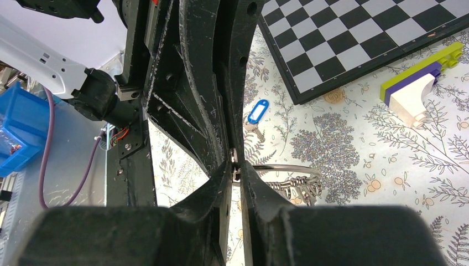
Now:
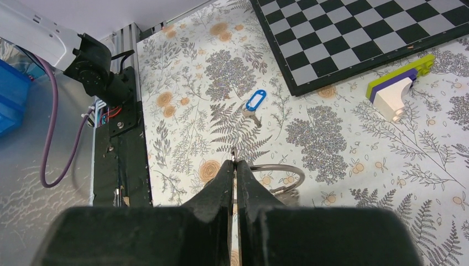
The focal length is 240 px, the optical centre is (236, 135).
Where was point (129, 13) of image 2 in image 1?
hidden
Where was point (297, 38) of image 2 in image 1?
[298, 38]
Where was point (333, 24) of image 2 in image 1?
[338, 17]
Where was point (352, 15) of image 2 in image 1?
[359, 5]
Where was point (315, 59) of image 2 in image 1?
[319, 61]
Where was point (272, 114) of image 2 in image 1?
[276, 126]
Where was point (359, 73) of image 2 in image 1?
[371, 72]
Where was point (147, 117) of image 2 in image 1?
[153, 136]
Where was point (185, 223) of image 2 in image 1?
on the gripper
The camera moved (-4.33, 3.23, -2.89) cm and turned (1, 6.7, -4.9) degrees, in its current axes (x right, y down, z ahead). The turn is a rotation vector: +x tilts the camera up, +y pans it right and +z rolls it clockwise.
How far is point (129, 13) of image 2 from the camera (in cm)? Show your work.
In image 1: hidden, so can't triangulate
Estimated depth ≈ 70.7 cm
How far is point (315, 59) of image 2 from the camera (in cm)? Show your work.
In image 1: (319, 61)
Lens distortion: small
With the camera's turn undone = (319, 61) rotated by (-1, -6.7, 4.9) degrees = (294, 74)
Parallax in x = 294 − 315 = -21 px
Pixels from centre = 294 − 236 = 58 px
Depth = (focal length × move right − pixels from centre × move ahead) ÷ parallax = (240 × (-4.33) − 58 × (-2.89)) ÷ (-21) = (-1039.2 − (-167.62)) ÷ (-21) = -871.58 ÷ (-21) = 41.5 cm
